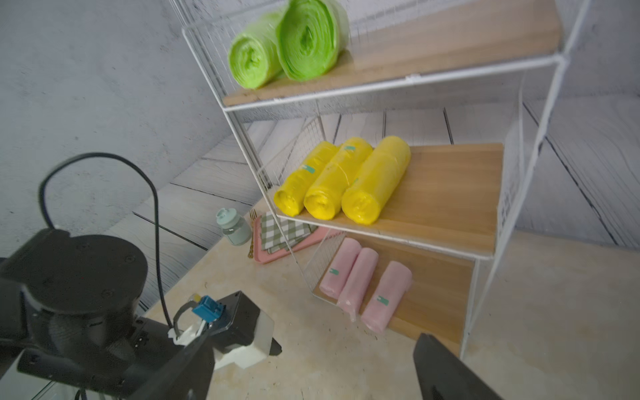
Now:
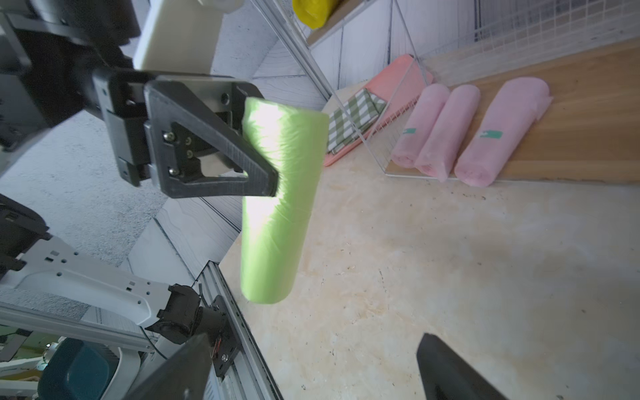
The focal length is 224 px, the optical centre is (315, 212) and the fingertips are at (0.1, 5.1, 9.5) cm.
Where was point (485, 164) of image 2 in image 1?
[378, 323]
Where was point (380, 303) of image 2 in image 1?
out of view
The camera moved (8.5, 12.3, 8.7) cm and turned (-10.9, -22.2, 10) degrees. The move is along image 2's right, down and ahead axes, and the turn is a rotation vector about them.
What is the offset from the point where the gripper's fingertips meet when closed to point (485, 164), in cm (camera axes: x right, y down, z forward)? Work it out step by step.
Same point in image 1: (378, 323)
Lens distortion: small, but non-square pixels can throw off triangulation
Depth ≈ 24.8 cm
Right of the camera ≈ 18.8 cm
Down from the camera ≈ -4.9 cm
From the fingertips = (right, down, depth) − fingertips = (18.8, -4.9, 24.8) − (0.1, 5.1, 9.5) = (18.7, -10.0, 15.3) cm
Is that point where the fingertips would close? no
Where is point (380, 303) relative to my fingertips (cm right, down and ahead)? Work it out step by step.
Same point in image 1: out of view, so can't triangulate
Depth ≈ 30.3 cm
Right of the camera ≈ 8.8 cm
Down from the camera ≈ 11.5 cm
From the fingertips = (right, down, depth) − fingertips = (8.8, 11.5, 30.3) − (0.1, 5.1, 9.5) = (8.7, 6.4, 20.8) cm
Is that point where the fingertips would close? no
